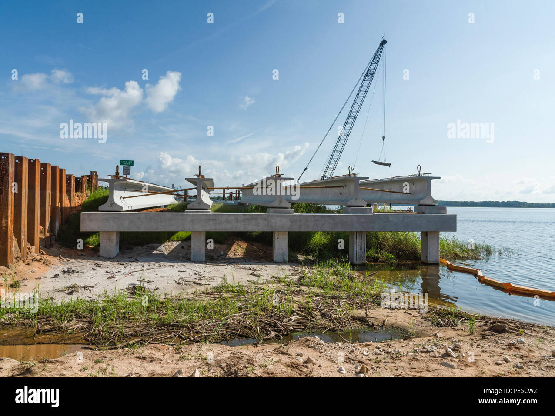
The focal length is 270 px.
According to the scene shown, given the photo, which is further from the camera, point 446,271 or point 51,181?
point 446,271

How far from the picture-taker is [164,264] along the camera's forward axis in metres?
9.59

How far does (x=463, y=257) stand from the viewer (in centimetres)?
1615

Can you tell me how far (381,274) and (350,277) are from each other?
2.17m

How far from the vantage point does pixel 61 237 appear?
10.3 metres

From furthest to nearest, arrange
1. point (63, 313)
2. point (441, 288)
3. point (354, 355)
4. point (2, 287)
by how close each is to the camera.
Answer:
point (441, 288), point (2, 287), point (63, 313), point (354, 355)

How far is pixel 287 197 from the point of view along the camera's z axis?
12.7m

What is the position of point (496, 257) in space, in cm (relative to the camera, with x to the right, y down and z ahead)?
(1326, 304, 1667)

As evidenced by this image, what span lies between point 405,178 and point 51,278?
14311 millimetres

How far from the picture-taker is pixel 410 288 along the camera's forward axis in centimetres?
921

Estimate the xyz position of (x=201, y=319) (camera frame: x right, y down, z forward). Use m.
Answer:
(-1.53, 2.25, 5.52)

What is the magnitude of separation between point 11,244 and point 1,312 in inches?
116

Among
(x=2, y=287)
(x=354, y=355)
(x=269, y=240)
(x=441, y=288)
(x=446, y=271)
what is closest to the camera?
(x=354, y=355)

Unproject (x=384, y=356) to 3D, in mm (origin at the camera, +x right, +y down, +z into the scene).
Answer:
(1684, 2349, 4335)

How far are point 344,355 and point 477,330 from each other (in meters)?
3.44

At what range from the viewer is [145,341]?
181 inches

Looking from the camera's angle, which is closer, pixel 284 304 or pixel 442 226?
pixel 284 304

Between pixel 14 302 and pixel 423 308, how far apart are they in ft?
31.2

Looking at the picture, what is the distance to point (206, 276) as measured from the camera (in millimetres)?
8684

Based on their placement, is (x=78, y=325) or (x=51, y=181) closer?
(x=78, y=325)

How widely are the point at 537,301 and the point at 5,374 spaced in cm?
1239

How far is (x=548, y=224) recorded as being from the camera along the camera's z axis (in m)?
58.5

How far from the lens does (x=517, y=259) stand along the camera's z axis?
1636 cm
